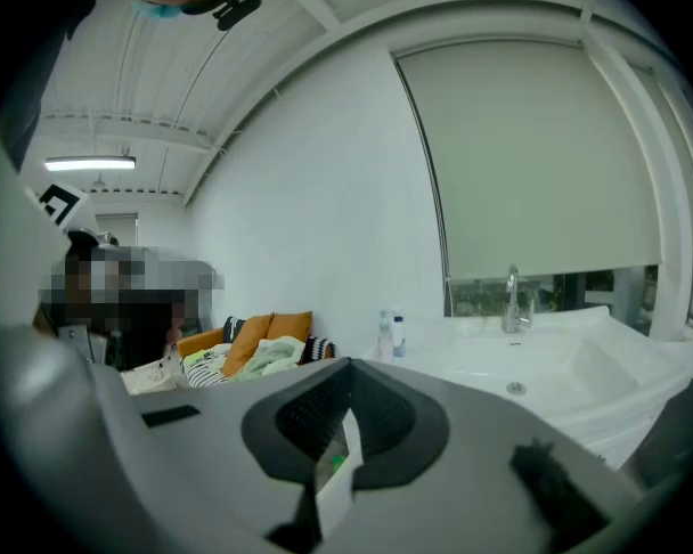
Estimate the camera's range to the point at <242, 146>.
1. 3554 millimeters
2. 843 millimeters
3. 2200 millimeters
4. 1362 millimeters
=> 4.
The point at <396, 273> and the point at <339, 307>: which one is nearer to the camera?
1. the point at <396, 273>
2. the point at <339, 307>
=> 1.
farther from camera: the point at <276, 270> or the point at <477, 152>?
1. the point at <477, 152>
2. the point at <276, 270>
=> 2.
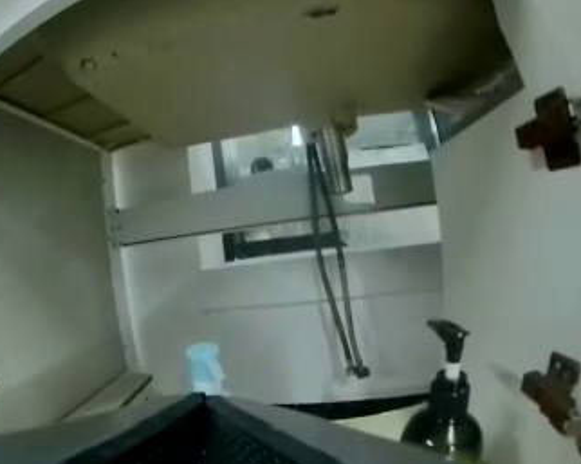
Estimate the camera's range to the point at <35, 358>.
1. 527 millimeters
2. 253 millimeters
3. 1099 millimeters
=> 2.
The point at <213, 306> and the point at <40, 410>: which one is nearer to the camera?
1. the point at <40, 410>
2. the point at <213, 306>
=> 1.
farther from camera: the point at <442, 98> or the point at <367, 273>?
1. the point at <367, 273>
2. the point at <442, 98>
=> 1.
